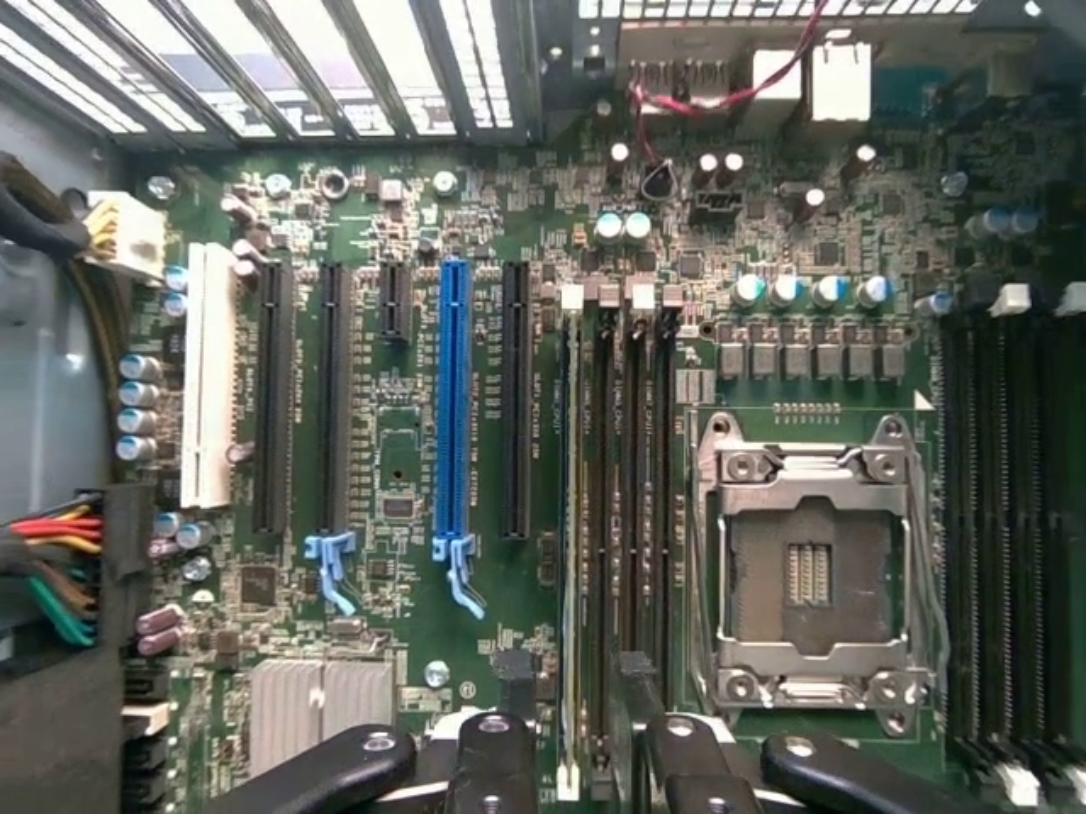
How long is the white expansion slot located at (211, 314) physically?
~8.6 centimetres

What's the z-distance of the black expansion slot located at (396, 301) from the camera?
~21.9 centimetres

